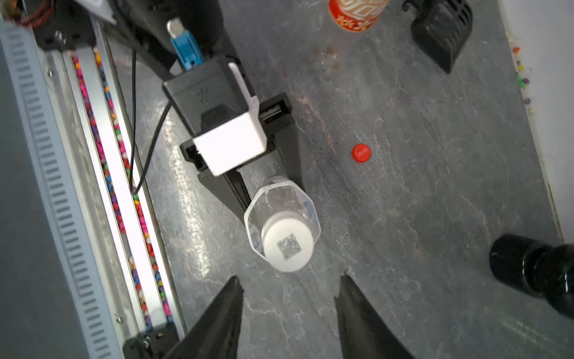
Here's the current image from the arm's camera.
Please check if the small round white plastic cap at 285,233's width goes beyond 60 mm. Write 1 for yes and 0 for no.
0
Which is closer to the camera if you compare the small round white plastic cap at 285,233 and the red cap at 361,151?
small round white plastic cap
